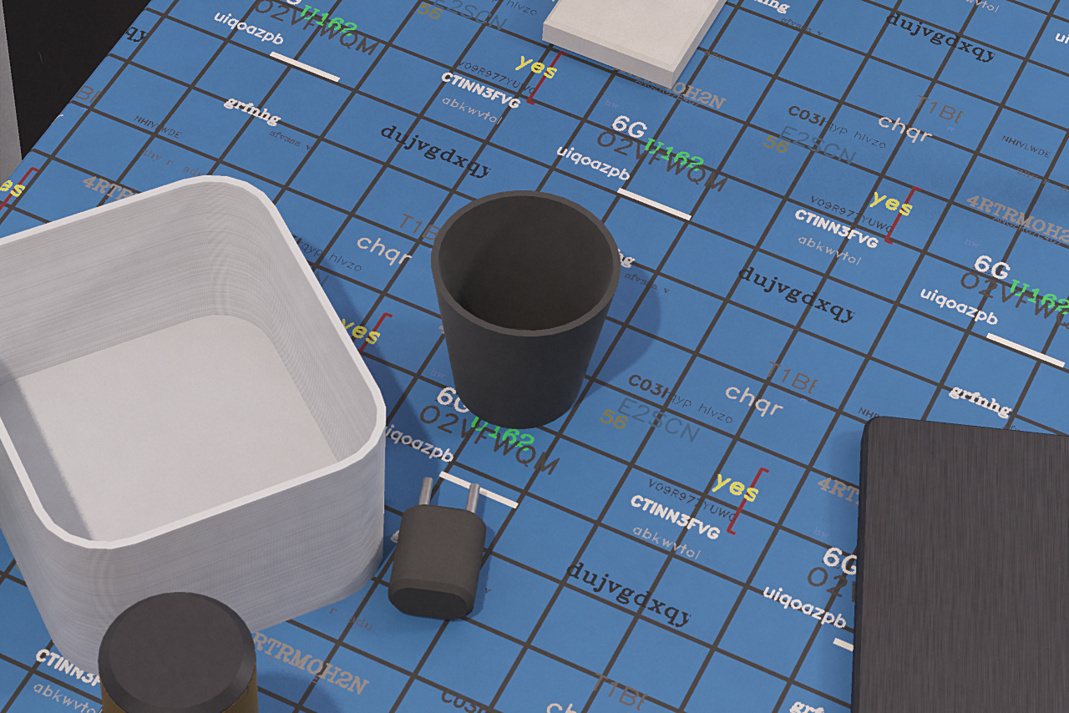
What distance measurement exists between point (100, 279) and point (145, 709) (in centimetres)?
27.0

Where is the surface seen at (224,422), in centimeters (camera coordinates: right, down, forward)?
(-12.7, 2.7, 123.7)

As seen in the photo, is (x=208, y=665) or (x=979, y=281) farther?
(x=979, y=281)

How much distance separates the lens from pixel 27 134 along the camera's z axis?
2.30m

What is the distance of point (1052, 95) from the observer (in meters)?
1.38

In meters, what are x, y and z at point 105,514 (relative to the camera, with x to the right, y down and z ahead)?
(-0.172, 0.063, 1.206)

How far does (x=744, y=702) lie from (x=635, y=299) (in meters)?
0.20

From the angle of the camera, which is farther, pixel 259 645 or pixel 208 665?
pixel 259 645

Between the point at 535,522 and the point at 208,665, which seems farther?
the point at 535,522

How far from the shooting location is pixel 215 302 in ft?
4.15

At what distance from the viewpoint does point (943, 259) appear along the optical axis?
1.31m

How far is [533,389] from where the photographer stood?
3.994 ft

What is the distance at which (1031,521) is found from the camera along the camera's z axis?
1.22 m

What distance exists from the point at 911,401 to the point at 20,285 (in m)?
0.37

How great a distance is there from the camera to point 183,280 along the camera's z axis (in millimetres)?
1247

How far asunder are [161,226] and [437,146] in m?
0.17

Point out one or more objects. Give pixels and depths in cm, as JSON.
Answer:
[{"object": "cup", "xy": [523, 288], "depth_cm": 125.8}, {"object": "plug", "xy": [438, 558], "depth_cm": 117.5}]

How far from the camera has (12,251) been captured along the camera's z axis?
1185 mm
